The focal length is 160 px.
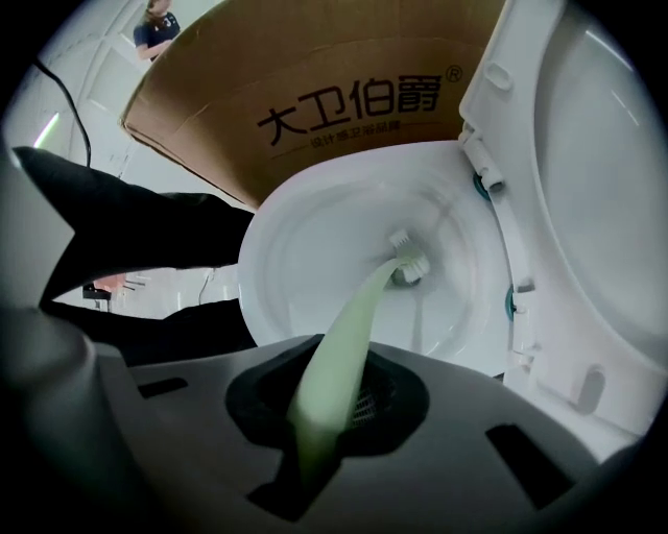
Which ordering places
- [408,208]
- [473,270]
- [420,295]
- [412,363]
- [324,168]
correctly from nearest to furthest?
1. [412,363]
2. [473,270]
3. [324,168]
4. [408,208]
5. [420,295]

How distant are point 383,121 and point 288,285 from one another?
37.2cm

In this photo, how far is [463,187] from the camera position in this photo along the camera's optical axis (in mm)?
172

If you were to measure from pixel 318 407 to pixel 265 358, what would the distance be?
37 millimetres

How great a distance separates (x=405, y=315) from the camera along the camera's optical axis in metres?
0.28

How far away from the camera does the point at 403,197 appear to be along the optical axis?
25.3cm

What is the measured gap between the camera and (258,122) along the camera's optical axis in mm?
220

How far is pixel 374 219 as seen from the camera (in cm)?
31.1

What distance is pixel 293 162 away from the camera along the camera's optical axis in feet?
1.07

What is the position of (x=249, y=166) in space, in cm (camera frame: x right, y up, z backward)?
(-19.8, 22.7, -31.7)

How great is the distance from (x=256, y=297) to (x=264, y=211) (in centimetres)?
14.5

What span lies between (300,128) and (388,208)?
0.23 metres

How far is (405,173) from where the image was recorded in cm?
20.7

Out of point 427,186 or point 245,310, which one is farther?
point 245,310

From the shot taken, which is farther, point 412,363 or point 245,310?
point 245,310

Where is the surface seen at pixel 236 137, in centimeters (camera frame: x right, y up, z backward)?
(-19.4, 24.9, -23.7)

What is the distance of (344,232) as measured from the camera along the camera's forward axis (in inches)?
13.02

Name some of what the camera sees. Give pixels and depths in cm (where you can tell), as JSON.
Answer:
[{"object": "toilet brush", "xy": [349, 334]}, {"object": "bowl", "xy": [313, 272], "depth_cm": 33.0}]
